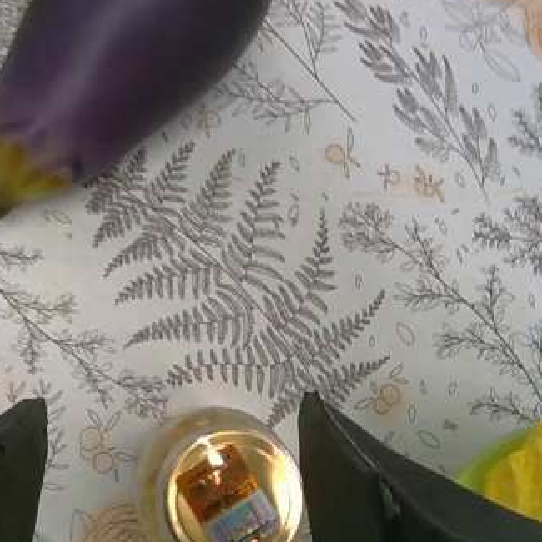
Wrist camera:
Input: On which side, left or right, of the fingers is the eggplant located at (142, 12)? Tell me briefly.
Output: Left!
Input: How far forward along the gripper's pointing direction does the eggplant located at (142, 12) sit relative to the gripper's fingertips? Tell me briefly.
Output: The eggplant located at (142, 12): 14.1 centimetres.
